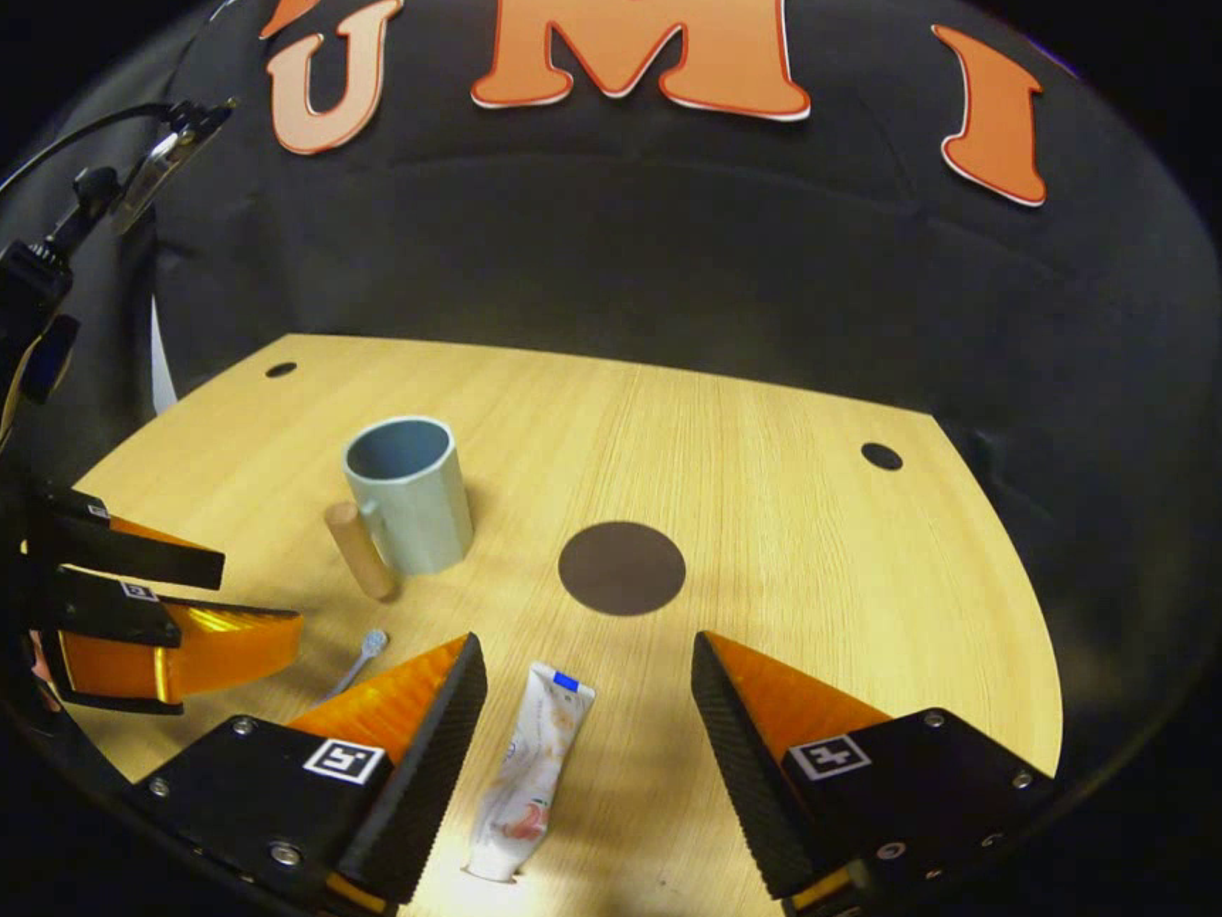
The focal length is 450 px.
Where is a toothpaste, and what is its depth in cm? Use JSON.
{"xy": [554, 706], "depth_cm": 18.0}
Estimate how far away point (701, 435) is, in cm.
37.9
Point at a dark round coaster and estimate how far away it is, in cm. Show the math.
Location: (623, 561)
Endpoints: (559, 568), (684, 568)
Size in the image = 684 − 559 = 125 px
True size ≈ 7.5 cm
Distance from the camera = focal length × true size ÷ size in the image = 450 × 7.5 ÷ 125 = 27.0 cm
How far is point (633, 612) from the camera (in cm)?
23.1
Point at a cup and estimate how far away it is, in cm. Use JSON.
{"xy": [383, 469], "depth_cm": 25.0}
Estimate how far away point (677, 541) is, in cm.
27.7
